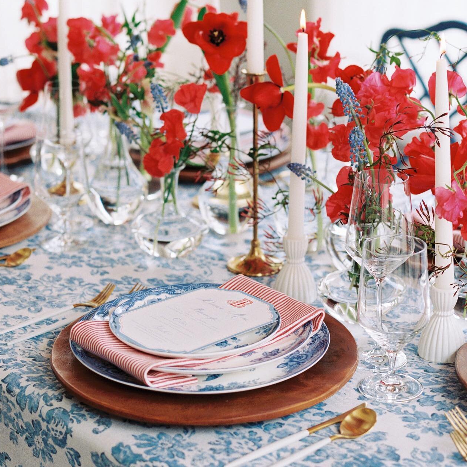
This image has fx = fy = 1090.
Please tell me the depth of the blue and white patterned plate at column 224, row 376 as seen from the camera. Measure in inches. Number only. 44.0
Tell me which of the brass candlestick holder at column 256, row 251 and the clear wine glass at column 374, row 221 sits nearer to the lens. clear wine glass
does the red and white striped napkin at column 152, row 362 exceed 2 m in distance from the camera No
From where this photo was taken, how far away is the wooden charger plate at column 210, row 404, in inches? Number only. 42.9
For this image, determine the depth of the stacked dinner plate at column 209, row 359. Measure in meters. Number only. 1.126
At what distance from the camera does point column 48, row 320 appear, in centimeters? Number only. 132.4
